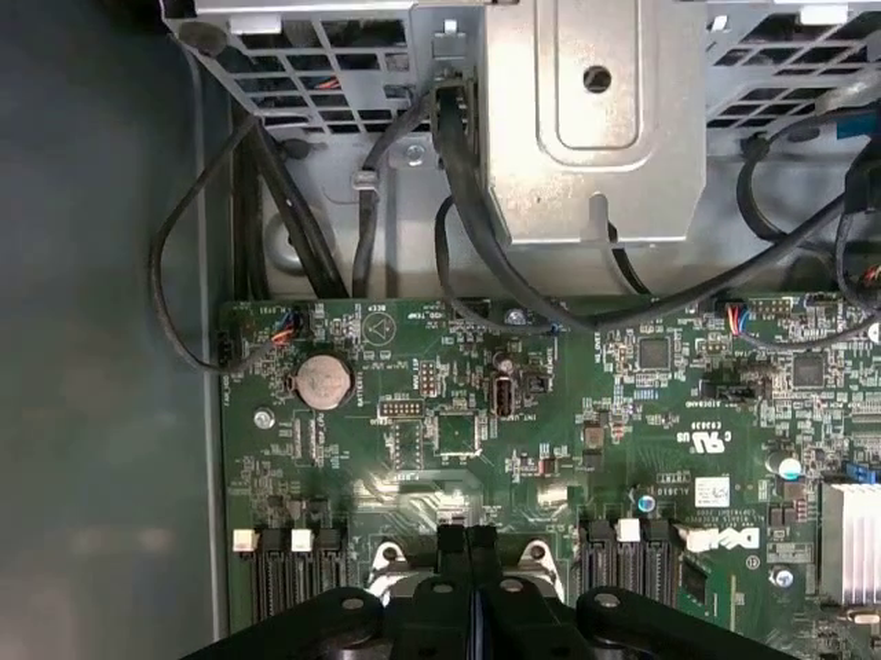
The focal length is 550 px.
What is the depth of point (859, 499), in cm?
19.3
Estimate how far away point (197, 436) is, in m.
0.19
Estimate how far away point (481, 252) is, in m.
0.14
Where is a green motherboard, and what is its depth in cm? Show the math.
Pixel: (399, 420)
Edges: (223, 460), (824, 482)
Size in pixels = √((824 − 223)² + (482 − 460)²) = 601 px
True size ≈ 22.7 cm
Depth = focal length × true size / size in pixels = 550 × 22.7 / 601 = 20.8 cm
